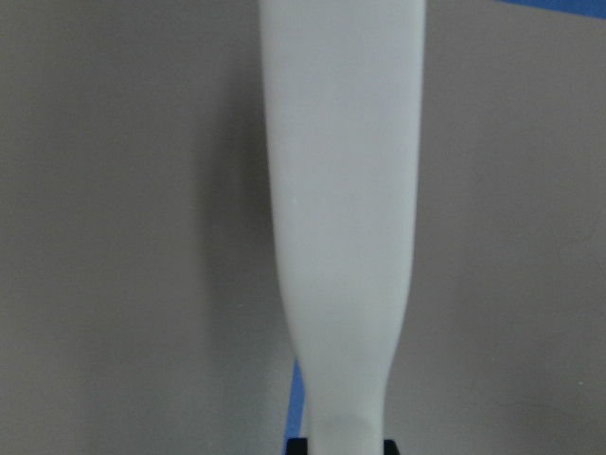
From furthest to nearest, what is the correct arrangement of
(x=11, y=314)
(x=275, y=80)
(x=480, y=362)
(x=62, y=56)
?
(x=480, y=362) → (x=11, y=314) → (x=62, y=56) → (x=275, y=80)

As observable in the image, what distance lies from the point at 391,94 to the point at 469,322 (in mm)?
227

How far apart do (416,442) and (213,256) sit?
0.20 metres

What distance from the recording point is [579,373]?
30.6cm

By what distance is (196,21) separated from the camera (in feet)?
0.75

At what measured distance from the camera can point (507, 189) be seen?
266mm

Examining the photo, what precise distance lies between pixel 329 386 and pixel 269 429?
20.3cm

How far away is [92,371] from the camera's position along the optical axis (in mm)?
271

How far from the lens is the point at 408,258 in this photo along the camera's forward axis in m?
0.11

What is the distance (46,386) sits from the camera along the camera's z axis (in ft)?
0.89

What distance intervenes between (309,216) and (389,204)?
0.064 ft

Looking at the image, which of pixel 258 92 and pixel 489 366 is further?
pixel 489 366

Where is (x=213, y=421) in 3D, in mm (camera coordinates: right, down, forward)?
(-60, 128, 288)

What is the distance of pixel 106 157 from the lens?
24.1 centimetres

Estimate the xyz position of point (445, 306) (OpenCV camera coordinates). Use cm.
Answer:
(9.1, 5.2, 28.3)

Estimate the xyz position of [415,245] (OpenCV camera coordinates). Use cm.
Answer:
(6.8, 1.2, 27.0)

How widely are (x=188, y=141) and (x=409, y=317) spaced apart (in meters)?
0.17

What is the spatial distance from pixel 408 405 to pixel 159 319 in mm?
176

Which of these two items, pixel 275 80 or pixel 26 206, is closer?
pixel 275 80

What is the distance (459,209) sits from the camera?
0.27m

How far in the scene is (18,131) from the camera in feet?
0.76

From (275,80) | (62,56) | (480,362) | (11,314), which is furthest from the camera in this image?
(480,362)

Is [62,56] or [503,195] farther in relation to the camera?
[503,195]
